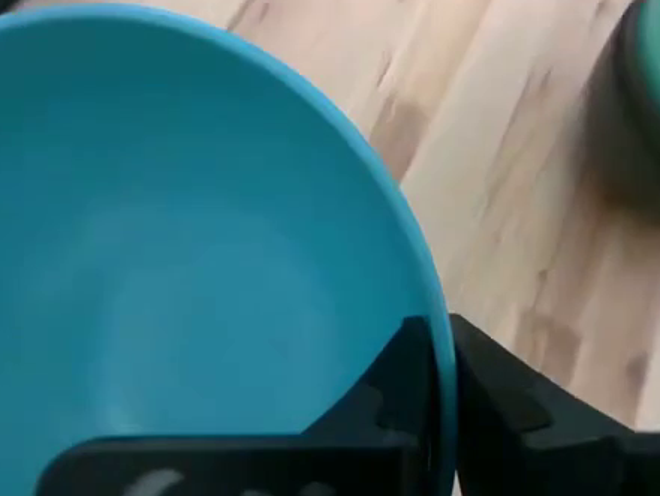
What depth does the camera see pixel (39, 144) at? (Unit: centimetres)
about 12.8 centimetres
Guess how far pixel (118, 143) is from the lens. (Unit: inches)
about 5.2 inches
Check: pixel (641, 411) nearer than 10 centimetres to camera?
nope
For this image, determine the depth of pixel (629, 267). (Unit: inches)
about 10.7 inches
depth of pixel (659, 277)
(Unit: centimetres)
about 27.1 centimetres
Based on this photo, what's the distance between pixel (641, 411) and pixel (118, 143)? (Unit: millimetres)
about 279 millimetres
